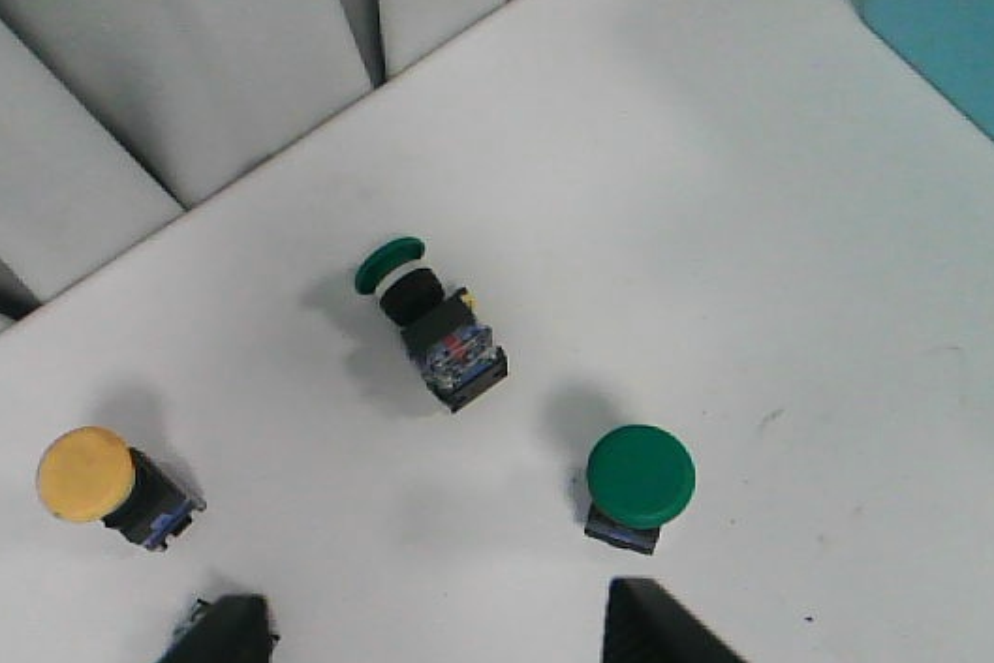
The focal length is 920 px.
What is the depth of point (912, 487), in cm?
39.1
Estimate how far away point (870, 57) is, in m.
0.450
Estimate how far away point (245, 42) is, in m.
0.394
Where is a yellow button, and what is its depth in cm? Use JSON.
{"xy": [83, 476], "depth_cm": 35.6}
